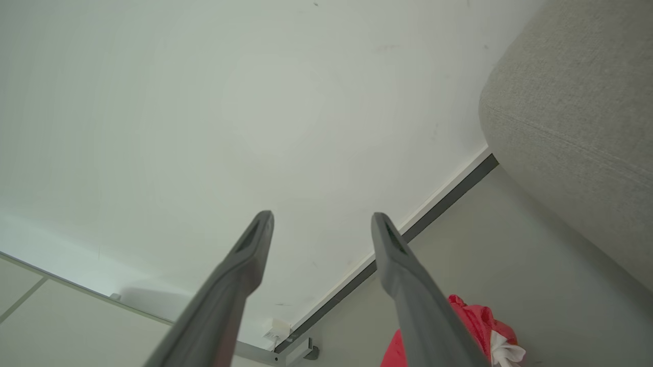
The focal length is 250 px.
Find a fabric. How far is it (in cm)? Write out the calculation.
Location: (508, 353)
Opposite edges: (491, 348), (523, 348)
Span in the image = 523 - 491 = 32 px
True span ≈ 4.3 cm
Depth = focal length * true span / span in the image = 250 * 4.3 / 32 = 33.6 cm
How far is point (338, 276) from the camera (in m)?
0.909
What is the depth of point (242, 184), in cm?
70.5
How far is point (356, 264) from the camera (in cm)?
87.9
